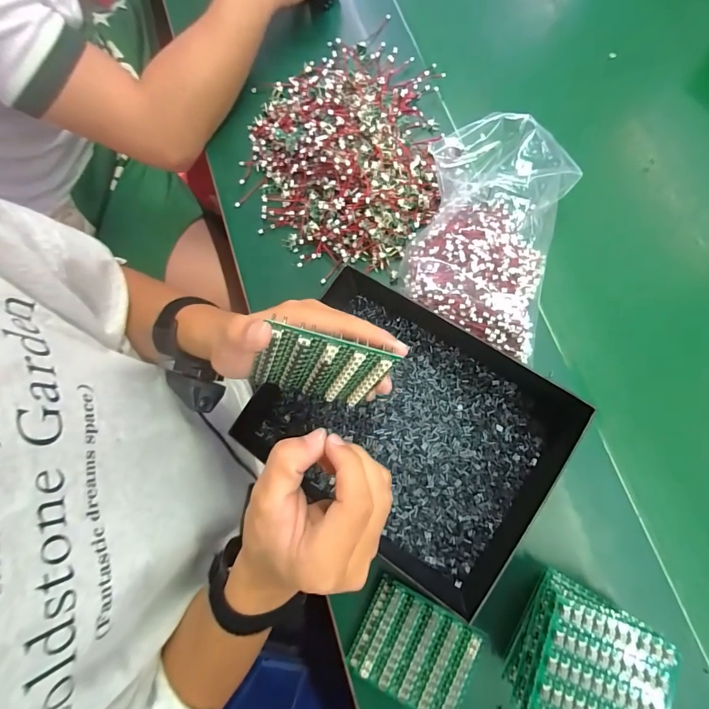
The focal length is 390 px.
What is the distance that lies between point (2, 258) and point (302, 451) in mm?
232

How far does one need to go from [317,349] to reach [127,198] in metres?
0.611

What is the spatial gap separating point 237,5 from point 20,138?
1.216ft

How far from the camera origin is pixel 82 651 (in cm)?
22.1

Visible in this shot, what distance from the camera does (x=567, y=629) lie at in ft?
0.907

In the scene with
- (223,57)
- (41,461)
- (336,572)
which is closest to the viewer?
(336,572)

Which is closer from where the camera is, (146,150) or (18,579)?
(18,579)

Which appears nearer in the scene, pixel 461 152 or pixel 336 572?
pixel 336 572

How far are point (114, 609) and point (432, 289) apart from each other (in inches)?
13.47

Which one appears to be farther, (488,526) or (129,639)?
(488,526)

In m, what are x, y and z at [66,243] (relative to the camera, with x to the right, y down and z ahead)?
(-0.213, -0.082, 0.287)

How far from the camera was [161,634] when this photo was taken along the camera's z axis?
0.295m

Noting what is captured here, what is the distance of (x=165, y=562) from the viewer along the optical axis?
29.8cm

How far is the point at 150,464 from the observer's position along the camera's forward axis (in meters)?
0.310

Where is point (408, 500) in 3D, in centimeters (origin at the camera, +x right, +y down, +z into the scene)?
(4.6, 12.4, 33.1)

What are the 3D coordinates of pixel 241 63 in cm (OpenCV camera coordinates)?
(-13.4, -34.4, 45.9)

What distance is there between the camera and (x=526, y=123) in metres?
0.359

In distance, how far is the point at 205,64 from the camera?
1.453ft

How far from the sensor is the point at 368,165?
0.392 m

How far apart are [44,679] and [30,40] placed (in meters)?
0.535

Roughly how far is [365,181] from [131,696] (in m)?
0.465

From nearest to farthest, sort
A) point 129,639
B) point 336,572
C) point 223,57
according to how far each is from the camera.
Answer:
point 336,572, point 129,639, point 223,57

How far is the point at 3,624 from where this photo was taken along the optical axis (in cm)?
18.9
